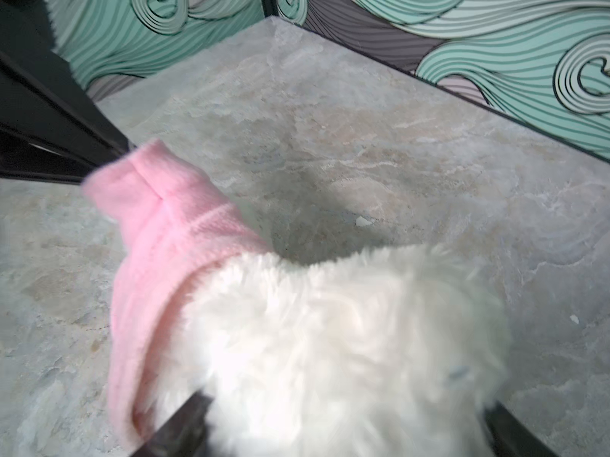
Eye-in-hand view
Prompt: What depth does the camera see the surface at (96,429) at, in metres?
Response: 0.268

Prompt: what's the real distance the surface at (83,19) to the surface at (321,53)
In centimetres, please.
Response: 44.1

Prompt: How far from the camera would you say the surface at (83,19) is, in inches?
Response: 20.7

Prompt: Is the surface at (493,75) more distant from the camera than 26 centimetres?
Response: yes

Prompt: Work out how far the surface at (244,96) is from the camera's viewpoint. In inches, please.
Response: 20.2

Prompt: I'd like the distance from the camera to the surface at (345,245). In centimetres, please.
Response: 32.1

